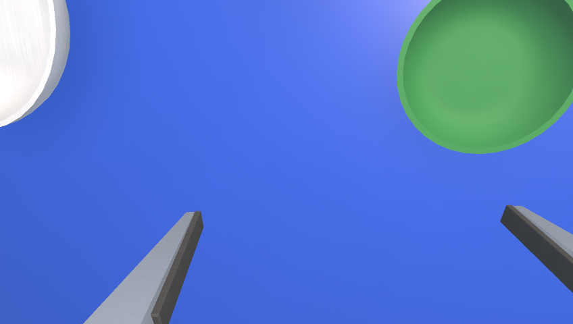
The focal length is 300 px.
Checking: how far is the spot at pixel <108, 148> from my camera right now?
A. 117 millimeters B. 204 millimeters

B

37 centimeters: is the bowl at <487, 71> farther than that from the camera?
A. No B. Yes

A

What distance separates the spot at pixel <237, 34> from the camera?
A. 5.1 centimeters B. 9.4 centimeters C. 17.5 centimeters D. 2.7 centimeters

C

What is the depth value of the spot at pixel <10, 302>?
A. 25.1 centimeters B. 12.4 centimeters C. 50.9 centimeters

A

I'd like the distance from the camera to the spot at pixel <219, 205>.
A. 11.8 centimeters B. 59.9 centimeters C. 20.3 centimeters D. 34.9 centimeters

C

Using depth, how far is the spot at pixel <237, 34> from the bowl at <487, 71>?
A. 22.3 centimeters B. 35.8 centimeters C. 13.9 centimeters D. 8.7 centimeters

C

